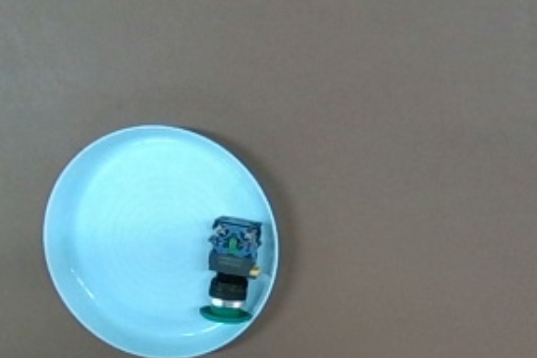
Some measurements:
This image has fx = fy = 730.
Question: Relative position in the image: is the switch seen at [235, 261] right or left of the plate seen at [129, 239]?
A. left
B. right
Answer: B.

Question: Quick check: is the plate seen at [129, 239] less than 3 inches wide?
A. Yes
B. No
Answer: B.

